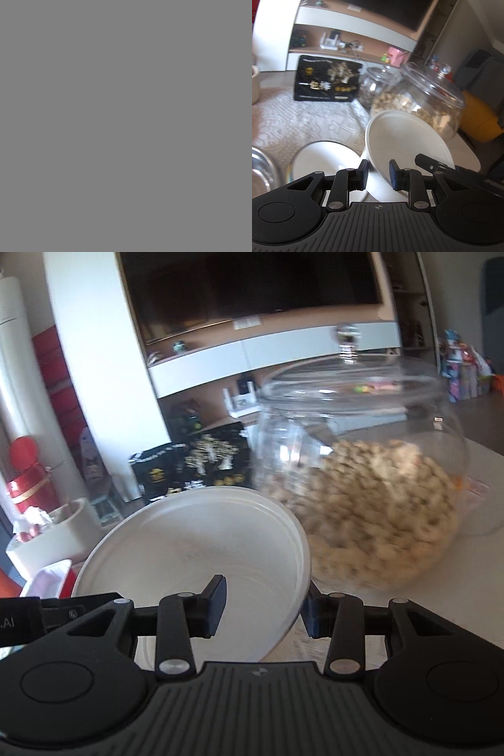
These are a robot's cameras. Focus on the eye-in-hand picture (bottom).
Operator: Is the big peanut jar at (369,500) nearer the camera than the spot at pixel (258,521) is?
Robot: no
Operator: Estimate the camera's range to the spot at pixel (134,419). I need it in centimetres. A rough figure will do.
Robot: 158 cm
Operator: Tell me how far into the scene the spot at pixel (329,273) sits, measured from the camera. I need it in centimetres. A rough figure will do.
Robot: 148 cm
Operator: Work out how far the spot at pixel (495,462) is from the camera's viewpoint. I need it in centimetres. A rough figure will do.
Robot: 48 cm
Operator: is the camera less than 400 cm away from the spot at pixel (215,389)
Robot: yes
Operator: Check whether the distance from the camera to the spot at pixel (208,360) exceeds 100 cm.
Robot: yes
